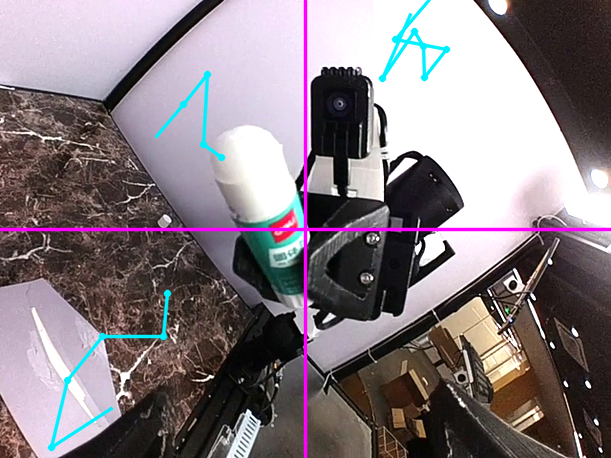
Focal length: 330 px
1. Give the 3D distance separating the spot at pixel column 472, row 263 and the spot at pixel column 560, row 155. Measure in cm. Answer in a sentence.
The actual distance between the spot at pixel column 472, row 263 and the spot at pixel column 560, row 155 is close to 38.5 cm.
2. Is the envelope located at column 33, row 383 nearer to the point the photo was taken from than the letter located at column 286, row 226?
no
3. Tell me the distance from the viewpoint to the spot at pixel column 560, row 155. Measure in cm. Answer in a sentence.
The picture puts the spot at pixel column 560, row 155 at a depth of 64.6 cm.
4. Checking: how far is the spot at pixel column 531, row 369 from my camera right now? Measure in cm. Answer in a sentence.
From where the picture was taken, the spot at pixel column 531, row 369 is about 448.0 cm away.
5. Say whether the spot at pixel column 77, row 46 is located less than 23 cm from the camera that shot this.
no
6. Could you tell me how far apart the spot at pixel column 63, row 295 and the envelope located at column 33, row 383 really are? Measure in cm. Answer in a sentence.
Between the spot at pixel column 63, row 295 and the envelope located at column 33, row 383, the distance is 14.2 cm.
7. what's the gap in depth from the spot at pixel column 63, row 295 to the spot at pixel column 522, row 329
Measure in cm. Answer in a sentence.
Depth-wise, the spot at pixel column 522, row 329 exceeds the spot at pixel column 63, row 295 by 423.2 cm.
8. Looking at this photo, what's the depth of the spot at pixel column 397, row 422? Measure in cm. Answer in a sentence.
The estimated depth of the spot at pixel column 397, row 422 from the camera is 297.6 cm.
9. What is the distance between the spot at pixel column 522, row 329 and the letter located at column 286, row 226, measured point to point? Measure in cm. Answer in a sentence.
Going straight from the spot at pixel column 522, row 329 to the letter located at column 286, row 226 covers 621.8 cm.
